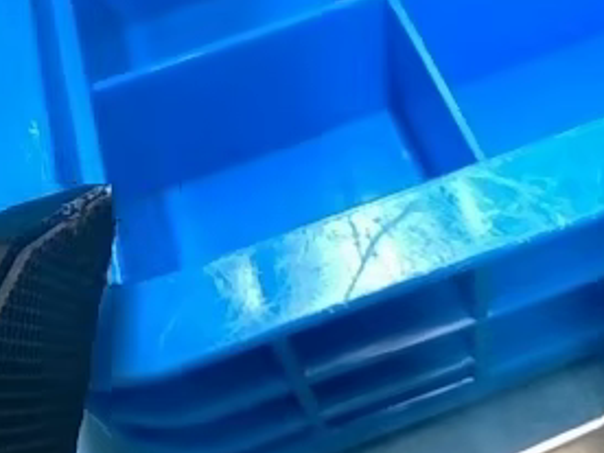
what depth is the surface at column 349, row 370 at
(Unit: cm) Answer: About 12.7 cm.
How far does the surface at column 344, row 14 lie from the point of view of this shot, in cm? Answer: About 15.6 cm.
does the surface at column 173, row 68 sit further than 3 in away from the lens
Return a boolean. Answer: True
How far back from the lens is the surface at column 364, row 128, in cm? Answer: I'd say 18.2 cm.
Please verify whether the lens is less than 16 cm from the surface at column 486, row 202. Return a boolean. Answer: True
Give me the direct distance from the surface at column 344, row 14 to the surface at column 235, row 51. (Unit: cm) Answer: Around 2.1 cm, point to point.
